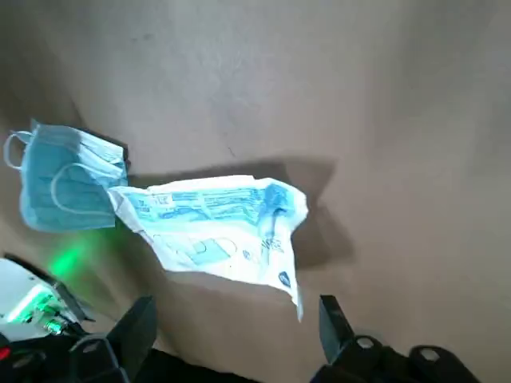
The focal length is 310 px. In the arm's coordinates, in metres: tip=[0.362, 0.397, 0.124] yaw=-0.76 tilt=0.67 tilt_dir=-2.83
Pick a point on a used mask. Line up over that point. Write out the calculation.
Used mask: pixel (69, 167)
Spot straight below the gripper: (301, 167)
Offset right in the picture ≈ -0.230 m
Offset up in the picture ≈ -0.037 m
Picture right, in the arm's axes = (cos(yaw), sin(yaw)) = (cos(-0.76), sin(-0.76)) = (0.725, -0.689)
Picture up, in the arm's axes = (-sin(yaw), cos(yaw)) = (0.689, 0.725)
Move = offset right * picture right + offset up * picture up = -0.230 * (0.725, -0.689) + (-0.037) * (0.689, 0.725) = (-0.192, 0.132) m
Target = tip + move = (0.362, 0.397) + (-0.192, 0.132) = (0.170, 0.529) m
Distance to move = sqrt((-0.192)^2 + 0.132^2) = 0.233 m
Already lined up (within 0.02 m)? 0.233 >= 0.02, so no
